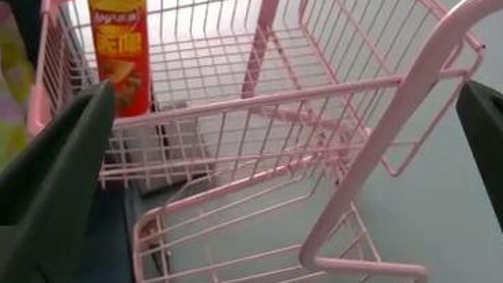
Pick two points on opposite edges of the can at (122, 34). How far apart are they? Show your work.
Real span ~ 6.2 cm
Opposite edges: (92, 36), (147, 34)
Span in the image = sqrt((147 - 92)**2 + (36 - 34)**2) = 55 px
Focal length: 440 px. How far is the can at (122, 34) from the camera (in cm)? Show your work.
Distance = focal length * real span / span in the image = 440 * 6.2 / 55 = 49.6 cm
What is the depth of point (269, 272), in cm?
103.1
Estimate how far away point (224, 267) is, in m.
1.059
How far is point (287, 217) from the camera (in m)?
1.161
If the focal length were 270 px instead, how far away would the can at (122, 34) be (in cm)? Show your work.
Distance = focal length * real span / span in the image = 270 * 6.2 / 55 = 30.4 cm
